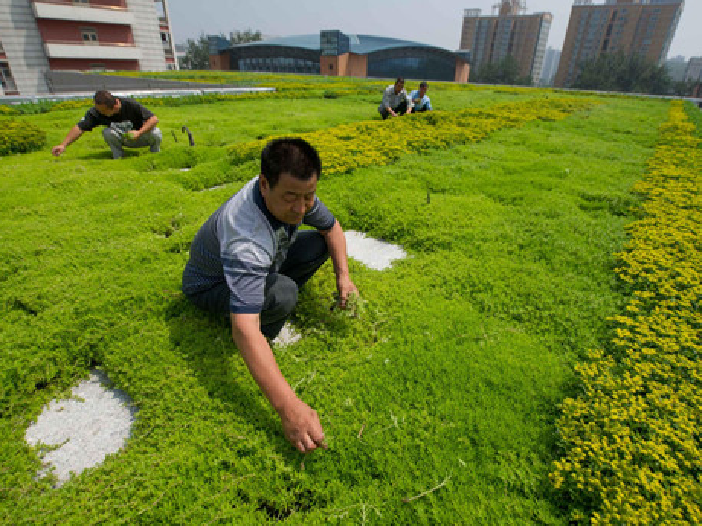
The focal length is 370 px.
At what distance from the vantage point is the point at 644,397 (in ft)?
6.52

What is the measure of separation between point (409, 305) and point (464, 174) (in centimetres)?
383

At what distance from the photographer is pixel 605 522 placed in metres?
1.51

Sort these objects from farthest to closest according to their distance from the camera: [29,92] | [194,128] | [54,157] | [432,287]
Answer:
[29,92] > [194,128] > [54,157] > [432,287]

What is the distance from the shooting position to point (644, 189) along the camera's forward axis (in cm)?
523

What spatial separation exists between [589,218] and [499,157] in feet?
10.3

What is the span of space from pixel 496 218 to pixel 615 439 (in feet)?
10.5

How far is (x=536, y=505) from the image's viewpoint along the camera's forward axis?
1.74 meters

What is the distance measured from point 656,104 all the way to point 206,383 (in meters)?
28.1

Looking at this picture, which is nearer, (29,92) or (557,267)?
(557,267)

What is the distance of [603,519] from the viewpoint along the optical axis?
1.51 metres

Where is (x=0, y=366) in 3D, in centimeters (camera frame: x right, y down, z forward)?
(-224, 67, 256)

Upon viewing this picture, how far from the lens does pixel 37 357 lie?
263cm

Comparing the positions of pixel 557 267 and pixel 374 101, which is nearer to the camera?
pixel 557 267

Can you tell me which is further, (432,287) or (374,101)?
(374,101)

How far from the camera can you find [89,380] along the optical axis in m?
2.66

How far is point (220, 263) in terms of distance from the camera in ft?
8.29

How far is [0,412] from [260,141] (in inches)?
221

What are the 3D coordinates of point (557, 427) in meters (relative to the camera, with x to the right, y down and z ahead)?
(1.14, 0.90, 1.98)

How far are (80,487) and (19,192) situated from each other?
5096 mm

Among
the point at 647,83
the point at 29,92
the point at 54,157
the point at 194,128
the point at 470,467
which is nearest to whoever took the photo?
the point at 470,467

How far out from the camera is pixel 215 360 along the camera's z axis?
2.61m

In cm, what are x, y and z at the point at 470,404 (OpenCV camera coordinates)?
(74, 87, 225)
